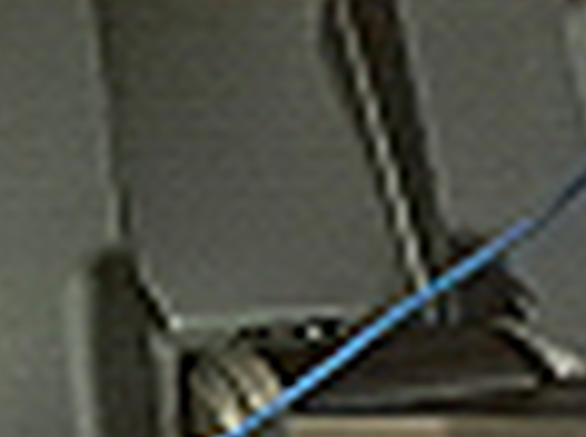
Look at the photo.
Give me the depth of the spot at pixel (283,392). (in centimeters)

35.3 centimeters.

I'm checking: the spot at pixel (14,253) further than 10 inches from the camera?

Yes.

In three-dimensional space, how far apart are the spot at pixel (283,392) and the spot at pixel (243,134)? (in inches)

8.1 inches.

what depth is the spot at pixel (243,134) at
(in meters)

0.521 meters.

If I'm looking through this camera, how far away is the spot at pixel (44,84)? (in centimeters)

43.5 centimeters.

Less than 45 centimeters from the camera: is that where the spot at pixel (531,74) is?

No.

